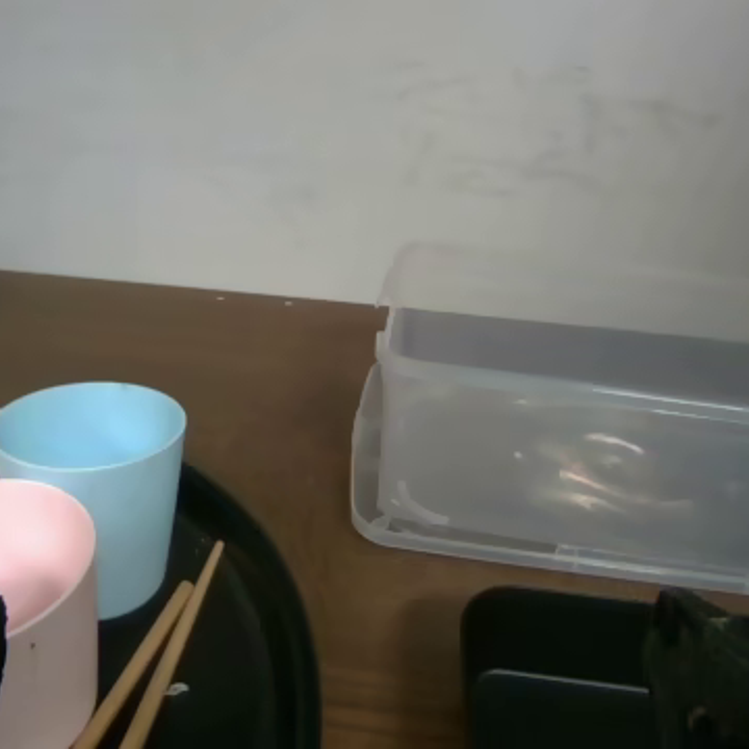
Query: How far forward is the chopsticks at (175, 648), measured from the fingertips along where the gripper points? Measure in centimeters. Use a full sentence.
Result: The approach-axis offset between the TCP and the chopsticks at (175, 648) is 13.9 centimeters.
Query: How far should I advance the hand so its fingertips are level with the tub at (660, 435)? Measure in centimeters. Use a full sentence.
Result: The gripper's remaining advance to be level with the tub at (660, 435) is 19.0 centimeters.
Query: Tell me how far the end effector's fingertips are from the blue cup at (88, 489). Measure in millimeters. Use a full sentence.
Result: From the fingertips, the distance to the blue cup at (88, 489) comes to 181 millimeters.
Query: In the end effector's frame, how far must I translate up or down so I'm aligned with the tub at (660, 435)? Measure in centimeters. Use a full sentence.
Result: For the arm to point straight at the tub at (660, 435), its up/down shift in the gripper's frame is 7.9 centimeters down.
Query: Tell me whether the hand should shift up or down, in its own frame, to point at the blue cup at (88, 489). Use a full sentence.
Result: In the gripper's frame, pointing straight at the blue cup at (88, 489) requires the gripper to move down.
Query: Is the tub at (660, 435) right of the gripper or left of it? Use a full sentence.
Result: The tub at (660, 435) is positioned to the gripper's right.
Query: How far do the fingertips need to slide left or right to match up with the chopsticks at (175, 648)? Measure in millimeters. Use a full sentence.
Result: The lateral move that lines the hand up with the chopsticks at (175, 648) is 62 millimeters to the left.
